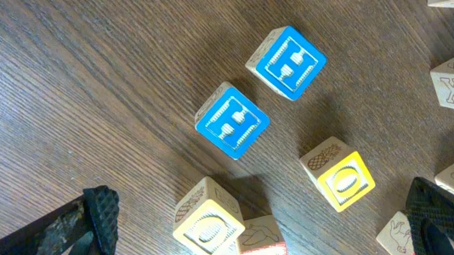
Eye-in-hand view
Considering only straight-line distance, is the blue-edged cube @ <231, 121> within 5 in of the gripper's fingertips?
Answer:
yes
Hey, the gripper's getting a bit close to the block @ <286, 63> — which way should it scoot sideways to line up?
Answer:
right
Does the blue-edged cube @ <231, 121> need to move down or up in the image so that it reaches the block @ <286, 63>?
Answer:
up
